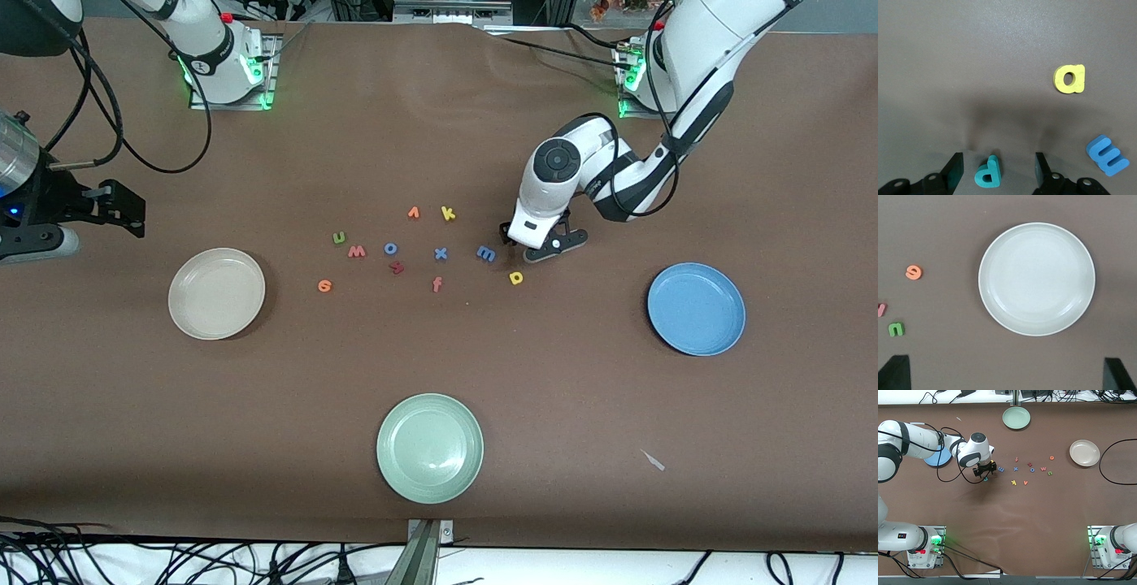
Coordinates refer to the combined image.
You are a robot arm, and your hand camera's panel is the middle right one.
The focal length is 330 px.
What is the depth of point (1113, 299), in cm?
58.9
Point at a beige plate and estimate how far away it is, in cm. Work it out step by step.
Location: (1037, 279)
Endpoints: (978, 279), (1095, 279)
Size in pixels = 1095 − 978 = 117 px
Real size ≈ 20.0 cm
Distance from the camera = focal length × real size ÷ size in pixels = 330 × 20.0 ÷ 117 = 56.4 cm
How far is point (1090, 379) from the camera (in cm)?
61.1
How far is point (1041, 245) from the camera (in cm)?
56.8
